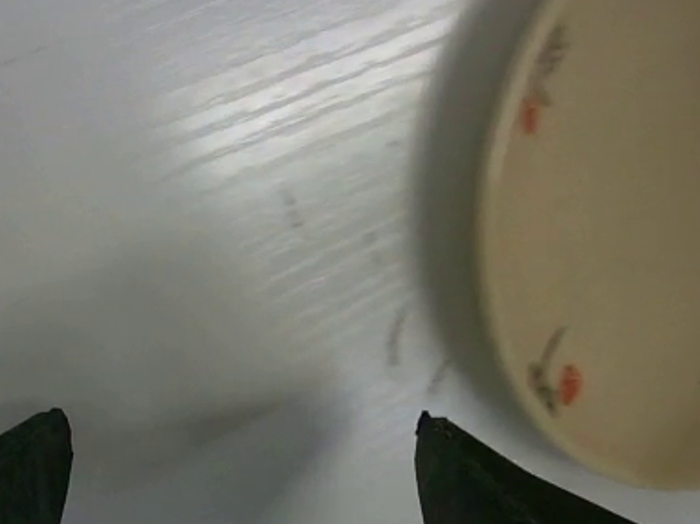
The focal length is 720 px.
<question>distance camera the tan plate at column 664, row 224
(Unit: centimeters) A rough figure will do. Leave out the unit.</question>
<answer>18</answer>
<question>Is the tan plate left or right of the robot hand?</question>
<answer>right</answer>
